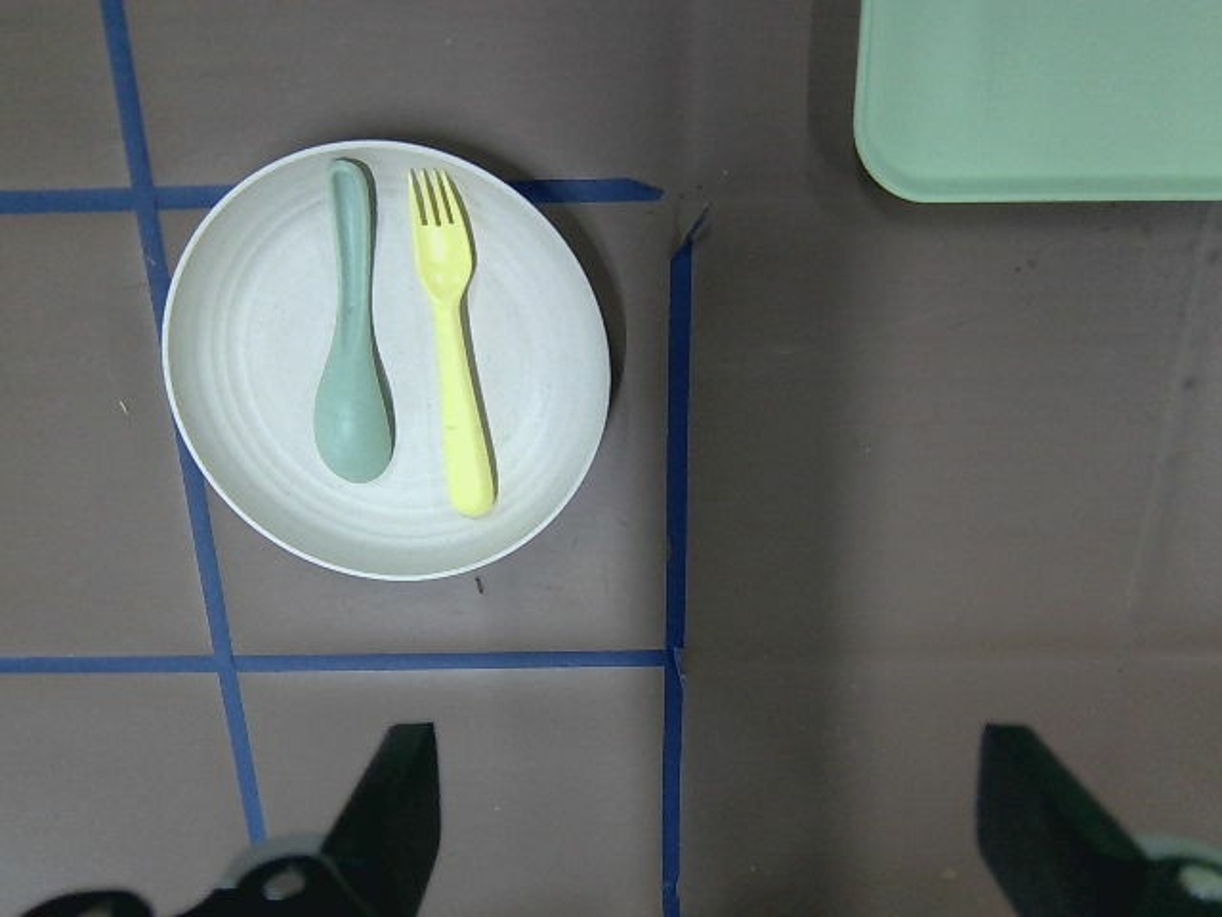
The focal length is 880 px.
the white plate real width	19.9 cm
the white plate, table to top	2.0 cm
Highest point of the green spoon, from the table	1.6 cm
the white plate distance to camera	41.0 cm
